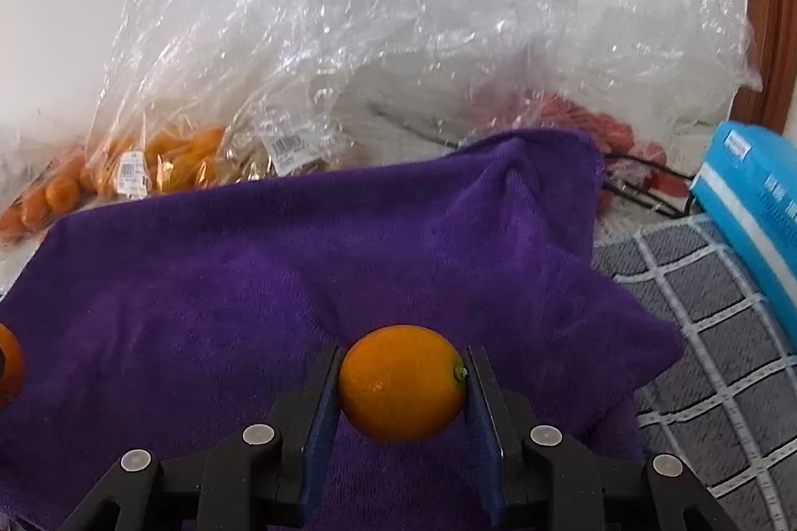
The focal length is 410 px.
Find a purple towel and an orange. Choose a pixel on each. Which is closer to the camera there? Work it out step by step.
Purple towel: pixel (161, 321), depth ≈ 19.8 cm
Orange: pixel (403, 375), depth ≈ 9.7 cm
Compare the depths: 9.7 < 19.8
Closer: orange
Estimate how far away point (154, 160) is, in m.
0.28
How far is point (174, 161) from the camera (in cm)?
28.3
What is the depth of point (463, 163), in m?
0.23
